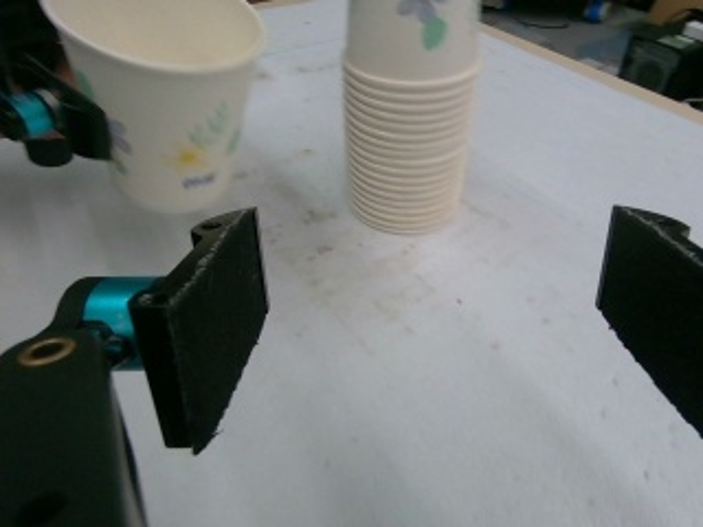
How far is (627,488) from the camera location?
0.574 ft

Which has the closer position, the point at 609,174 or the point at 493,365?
the point at 493,365

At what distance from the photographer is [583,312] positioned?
0.237m

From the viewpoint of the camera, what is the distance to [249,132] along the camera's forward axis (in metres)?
0.374

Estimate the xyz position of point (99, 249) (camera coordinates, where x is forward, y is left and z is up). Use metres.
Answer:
(0.284, 0.142, 0.008)

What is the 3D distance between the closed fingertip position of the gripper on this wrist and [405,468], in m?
0.105

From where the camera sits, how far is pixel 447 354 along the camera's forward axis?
22.3 cm

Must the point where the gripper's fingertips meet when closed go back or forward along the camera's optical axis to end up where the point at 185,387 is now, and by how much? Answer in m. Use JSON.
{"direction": "back", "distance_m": 0.037}

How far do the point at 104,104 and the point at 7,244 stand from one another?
0.517 ft

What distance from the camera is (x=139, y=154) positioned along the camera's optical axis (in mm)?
194

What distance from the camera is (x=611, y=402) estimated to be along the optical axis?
0.201m

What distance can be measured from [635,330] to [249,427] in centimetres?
15.8

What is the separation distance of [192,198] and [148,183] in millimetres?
18

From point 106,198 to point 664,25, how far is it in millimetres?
1706

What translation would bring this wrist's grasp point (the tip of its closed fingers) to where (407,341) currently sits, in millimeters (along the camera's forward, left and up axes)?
(118, -8, -31)

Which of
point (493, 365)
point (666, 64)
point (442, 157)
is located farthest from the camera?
point (666, 64)

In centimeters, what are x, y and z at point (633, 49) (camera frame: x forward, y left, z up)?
(138.1, -86.5, 65.8)

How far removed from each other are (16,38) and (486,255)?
24.3 cm

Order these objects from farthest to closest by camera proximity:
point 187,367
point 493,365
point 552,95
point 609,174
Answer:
point 552,95, point 609,174, point 493,365, point 187,367

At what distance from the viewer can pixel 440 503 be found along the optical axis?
176mm

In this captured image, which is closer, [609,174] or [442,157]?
[442,157]

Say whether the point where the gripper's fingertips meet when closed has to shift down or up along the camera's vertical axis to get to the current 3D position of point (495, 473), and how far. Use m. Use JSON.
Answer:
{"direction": "down", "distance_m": 0.076}

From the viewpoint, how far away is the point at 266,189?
32.0cm

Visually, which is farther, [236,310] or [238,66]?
[238,66]

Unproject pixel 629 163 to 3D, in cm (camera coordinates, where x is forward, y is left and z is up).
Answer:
(33.5, -20.6, 7.4)

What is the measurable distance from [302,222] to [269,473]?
15.1 centimetres

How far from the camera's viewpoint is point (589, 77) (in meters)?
0.445
